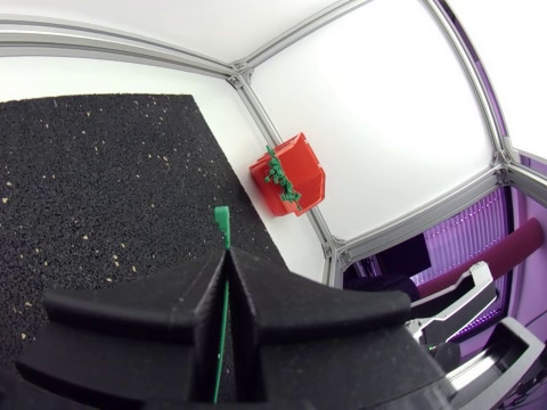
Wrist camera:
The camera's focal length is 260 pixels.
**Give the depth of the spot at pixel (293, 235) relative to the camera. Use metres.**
0.720m

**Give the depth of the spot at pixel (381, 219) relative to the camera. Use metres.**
0.795m

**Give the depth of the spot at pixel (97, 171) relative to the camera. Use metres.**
0.280m

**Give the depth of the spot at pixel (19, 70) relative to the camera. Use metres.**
0.193m

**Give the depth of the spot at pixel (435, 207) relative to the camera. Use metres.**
0.780m

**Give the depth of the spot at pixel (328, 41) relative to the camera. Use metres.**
0.672m

